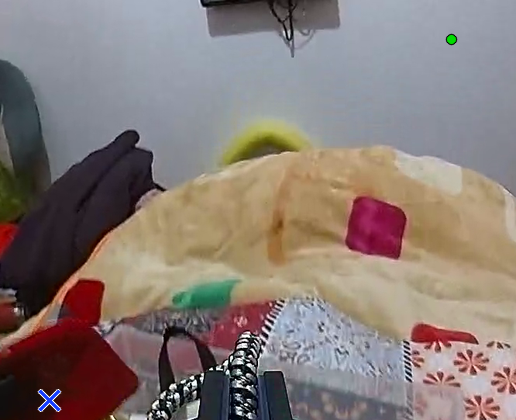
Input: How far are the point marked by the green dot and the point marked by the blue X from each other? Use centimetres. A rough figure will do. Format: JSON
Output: {"result_cm": 145}
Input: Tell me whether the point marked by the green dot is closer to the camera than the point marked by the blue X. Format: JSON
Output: {"result": false}
